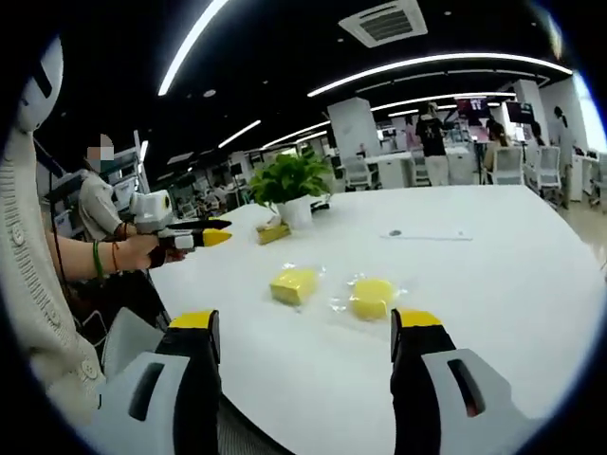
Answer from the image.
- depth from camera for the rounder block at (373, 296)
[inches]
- 12.4 in
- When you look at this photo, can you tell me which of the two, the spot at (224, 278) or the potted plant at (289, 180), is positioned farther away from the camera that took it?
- The potted plant at (289, 180)
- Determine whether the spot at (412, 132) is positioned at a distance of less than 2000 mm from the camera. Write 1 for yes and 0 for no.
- 0
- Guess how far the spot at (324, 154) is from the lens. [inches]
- 218.3 in
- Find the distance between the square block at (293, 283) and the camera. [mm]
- 414 mm
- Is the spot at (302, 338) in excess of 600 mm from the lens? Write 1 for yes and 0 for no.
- 0
